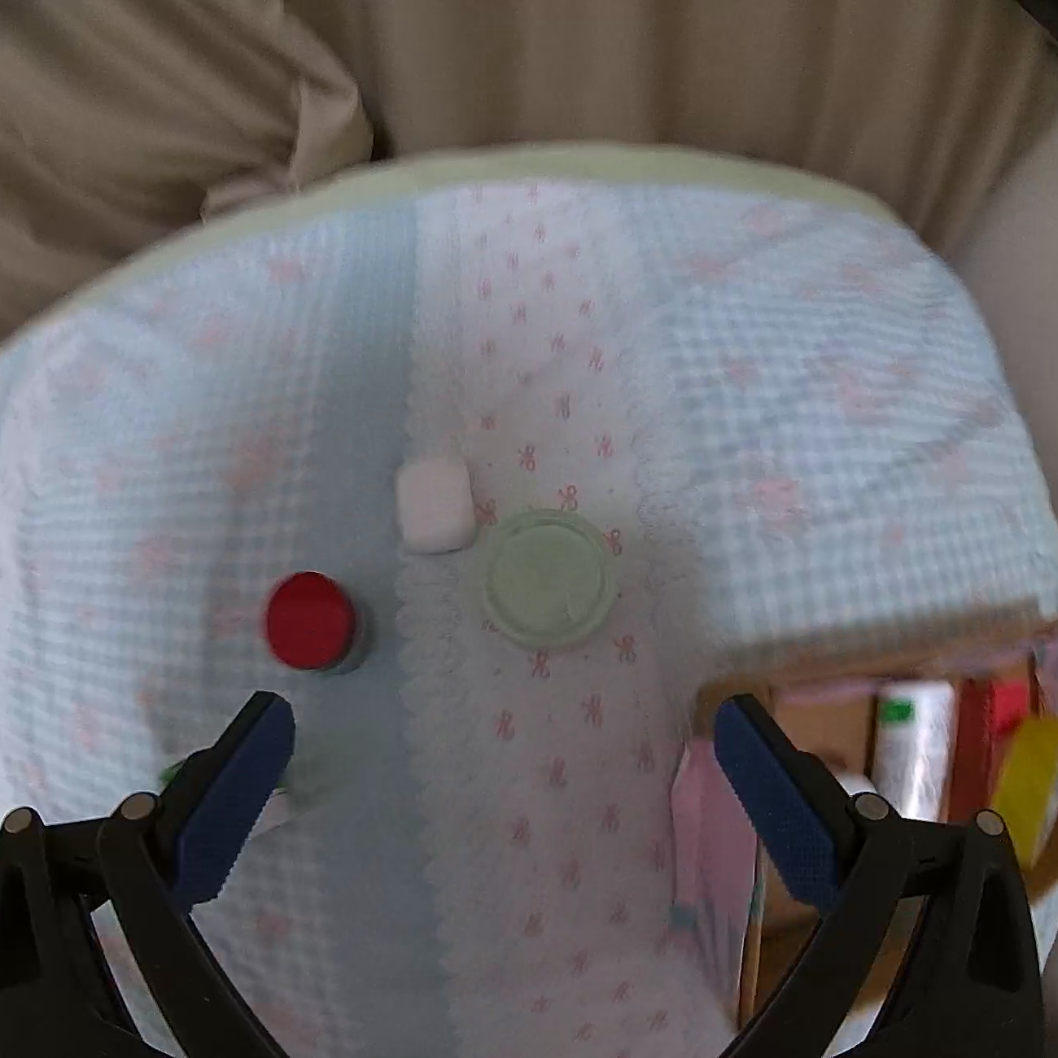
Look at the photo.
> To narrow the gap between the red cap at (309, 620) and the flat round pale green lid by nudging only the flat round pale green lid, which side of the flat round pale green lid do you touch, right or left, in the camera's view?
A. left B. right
B
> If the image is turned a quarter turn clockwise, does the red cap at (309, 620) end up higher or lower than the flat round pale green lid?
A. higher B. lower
A
